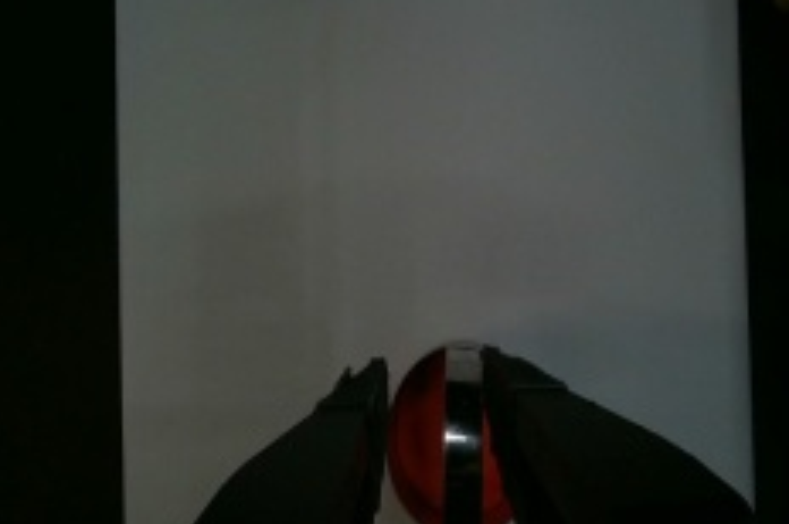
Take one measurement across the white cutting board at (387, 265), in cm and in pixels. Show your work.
Actual span ≈ 25.8 cm
Opposite edges: (124, 270), (743, 259)
Span in the image = √((743 - 124)² + (270 - 259)²) = 619 px
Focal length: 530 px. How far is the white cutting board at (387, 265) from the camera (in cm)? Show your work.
Distance = focal length × actual span / span in the image = 530 × 25.8 / 619 = 22.1 cm
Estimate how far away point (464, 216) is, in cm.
21.8
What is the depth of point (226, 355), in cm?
22.9
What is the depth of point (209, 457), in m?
0.229
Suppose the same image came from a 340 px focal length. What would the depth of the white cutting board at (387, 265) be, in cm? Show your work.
Distance = focal length × actual span / span in the image = 340 × 25.8 / 619 = 14.2 cm
